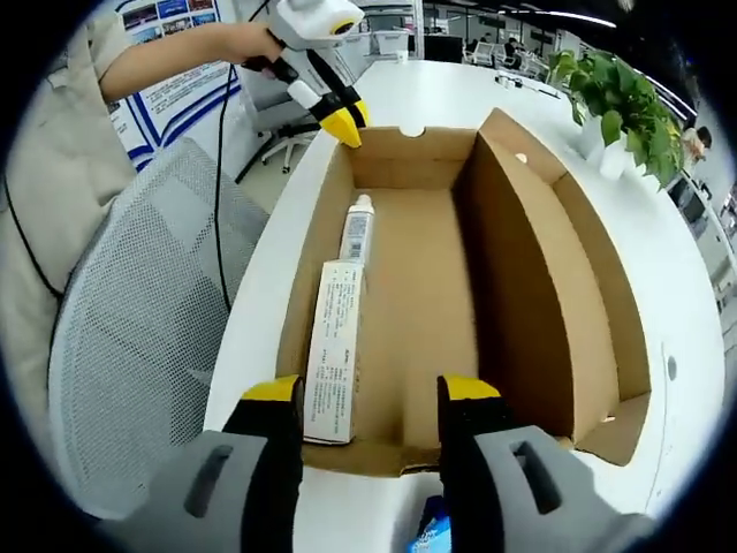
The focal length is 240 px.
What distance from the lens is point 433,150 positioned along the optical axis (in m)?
0.240

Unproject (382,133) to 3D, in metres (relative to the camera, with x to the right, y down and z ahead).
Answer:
(0.014, -0.149, 0.229)

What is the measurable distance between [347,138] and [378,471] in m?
0.259

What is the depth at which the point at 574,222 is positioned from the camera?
21.4 cm

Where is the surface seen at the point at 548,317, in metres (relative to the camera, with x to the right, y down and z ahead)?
(0.106, 0.027, 0.113)

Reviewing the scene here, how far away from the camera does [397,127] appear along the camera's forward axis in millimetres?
226

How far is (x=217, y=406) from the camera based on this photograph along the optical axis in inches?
6.70

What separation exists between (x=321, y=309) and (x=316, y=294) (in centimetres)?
2.0

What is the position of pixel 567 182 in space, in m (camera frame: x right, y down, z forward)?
(0.261, -0.119, 0.225)

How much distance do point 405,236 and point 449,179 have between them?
0.099 m

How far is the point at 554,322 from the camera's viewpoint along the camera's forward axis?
10.7cm

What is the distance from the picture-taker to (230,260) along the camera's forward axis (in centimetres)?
26.5

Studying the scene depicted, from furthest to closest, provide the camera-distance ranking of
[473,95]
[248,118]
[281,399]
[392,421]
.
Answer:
[248,118] → [473,95] → [392,421] → [281,399]

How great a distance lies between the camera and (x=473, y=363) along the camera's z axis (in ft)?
0.572

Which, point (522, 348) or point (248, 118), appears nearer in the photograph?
point (522, 348)

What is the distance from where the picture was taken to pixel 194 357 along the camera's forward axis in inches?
8.32

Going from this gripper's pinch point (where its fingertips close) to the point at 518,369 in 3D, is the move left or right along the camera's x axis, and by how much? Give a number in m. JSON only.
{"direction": "right", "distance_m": 0.091}

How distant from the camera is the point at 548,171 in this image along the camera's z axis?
0.785ft

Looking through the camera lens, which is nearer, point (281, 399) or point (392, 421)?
point (281, 399)

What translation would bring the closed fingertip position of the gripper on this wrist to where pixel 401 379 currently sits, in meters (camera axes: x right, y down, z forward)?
(0.013, 0.028, 0.048)

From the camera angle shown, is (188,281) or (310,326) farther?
(188,281)

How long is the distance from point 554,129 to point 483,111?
0.217 meters

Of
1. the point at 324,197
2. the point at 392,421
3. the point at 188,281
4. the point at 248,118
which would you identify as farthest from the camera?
the point at 248,118

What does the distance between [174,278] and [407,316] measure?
0.246 metres

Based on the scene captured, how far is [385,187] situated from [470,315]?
184 mm

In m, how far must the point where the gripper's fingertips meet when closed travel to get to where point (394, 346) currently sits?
0.064

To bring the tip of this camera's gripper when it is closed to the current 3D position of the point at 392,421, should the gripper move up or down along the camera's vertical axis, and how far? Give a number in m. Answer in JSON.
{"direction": "down", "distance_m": 0.057}
